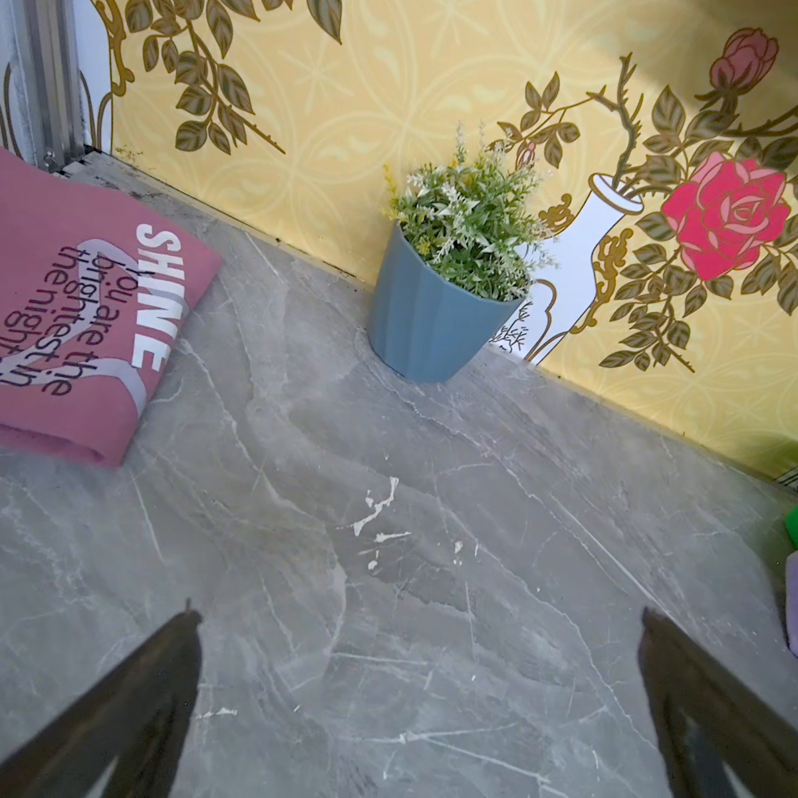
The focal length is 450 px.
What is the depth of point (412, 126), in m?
0.436
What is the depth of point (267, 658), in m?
0.257
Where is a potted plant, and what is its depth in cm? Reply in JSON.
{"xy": [465, 251], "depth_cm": 37.5}
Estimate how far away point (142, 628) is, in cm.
24.2
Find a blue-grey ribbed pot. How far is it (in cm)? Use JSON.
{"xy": [433, 322], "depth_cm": 38.2}
